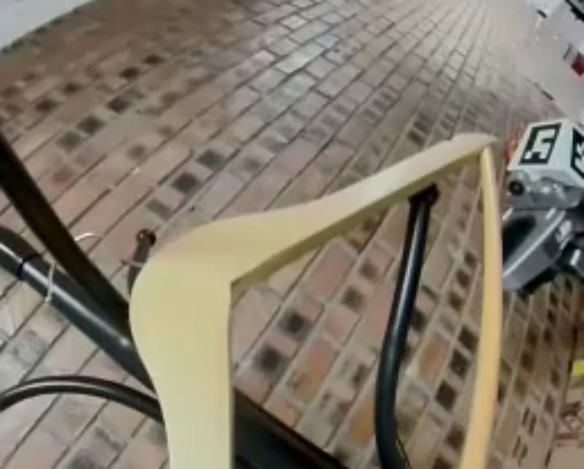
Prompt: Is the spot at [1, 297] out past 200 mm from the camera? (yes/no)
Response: yes

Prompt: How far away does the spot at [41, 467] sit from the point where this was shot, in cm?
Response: 29.3 cm

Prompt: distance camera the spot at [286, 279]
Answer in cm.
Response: 58.7 cm

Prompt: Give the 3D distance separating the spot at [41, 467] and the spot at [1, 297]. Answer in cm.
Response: 27.3 cm

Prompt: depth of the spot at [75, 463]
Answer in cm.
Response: 31.6 cm

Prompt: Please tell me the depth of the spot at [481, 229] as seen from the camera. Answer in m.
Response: 0.877 m

